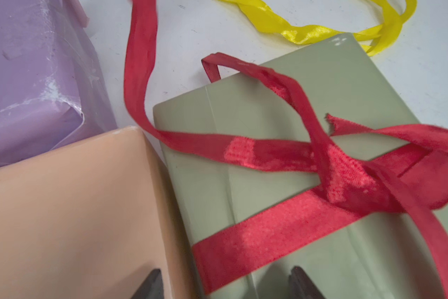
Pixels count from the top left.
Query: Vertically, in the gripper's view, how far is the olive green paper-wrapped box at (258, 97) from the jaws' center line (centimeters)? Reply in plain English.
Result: Shift 5 cm up to line up.
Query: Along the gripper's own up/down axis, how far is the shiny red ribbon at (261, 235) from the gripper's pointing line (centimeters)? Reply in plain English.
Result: It's 1 cm up.
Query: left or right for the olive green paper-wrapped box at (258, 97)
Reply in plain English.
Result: It's right for the olive green paper-wrapped box at (258, 97).
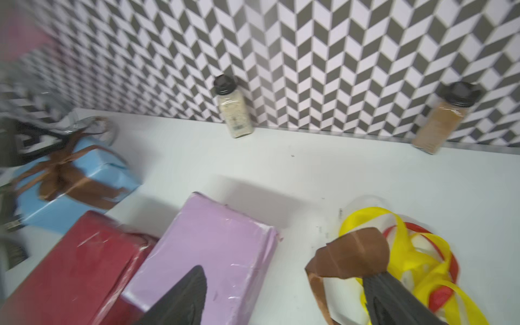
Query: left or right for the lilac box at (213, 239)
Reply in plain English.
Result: It's left for the lilac box at (213, 239).
